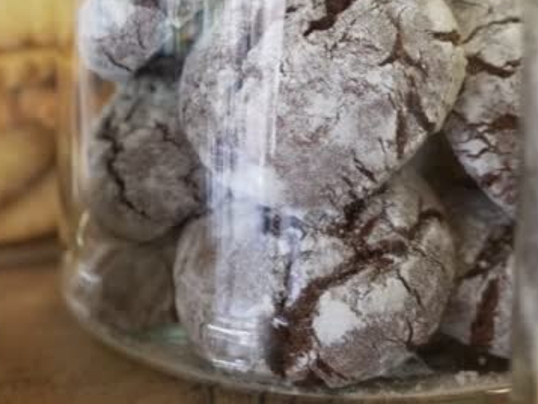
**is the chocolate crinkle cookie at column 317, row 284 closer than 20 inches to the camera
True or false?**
true

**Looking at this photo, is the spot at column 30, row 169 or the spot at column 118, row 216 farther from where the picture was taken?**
The more distant is the spot at column 30, row 169.

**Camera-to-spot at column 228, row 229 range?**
Looks like 12.0 inches.

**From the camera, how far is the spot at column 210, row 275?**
Roughly 12.1 inches from the viewpoint.

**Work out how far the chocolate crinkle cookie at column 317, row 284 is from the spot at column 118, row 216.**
Somewhere around 2.1 inches.

